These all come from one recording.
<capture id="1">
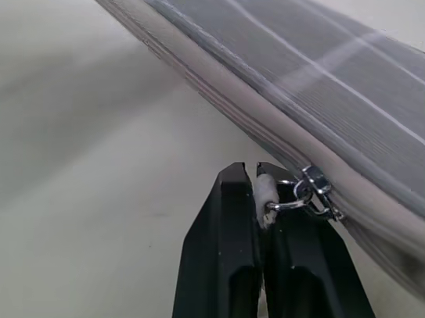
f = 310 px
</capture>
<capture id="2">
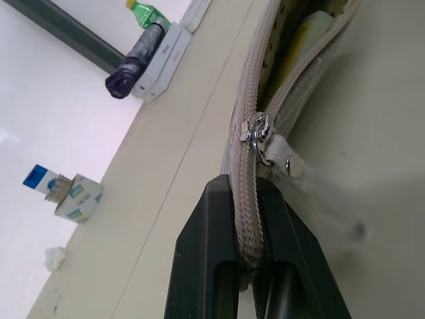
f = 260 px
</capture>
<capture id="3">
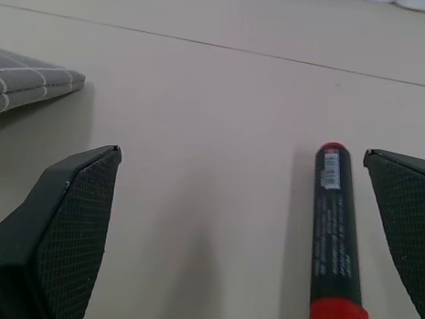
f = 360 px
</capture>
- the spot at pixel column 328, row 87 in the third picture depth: 10.8 inches
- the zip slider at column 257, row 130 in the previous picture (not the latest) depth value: 3.0 inches
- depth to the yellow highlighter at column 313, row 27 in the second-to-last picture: 5.1 inches
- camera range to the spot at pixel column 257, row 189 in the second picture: 2.9 inches
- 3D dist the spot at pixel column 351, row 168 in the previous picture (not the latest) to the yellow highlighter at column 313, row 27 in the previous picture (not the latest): 2.8 inches
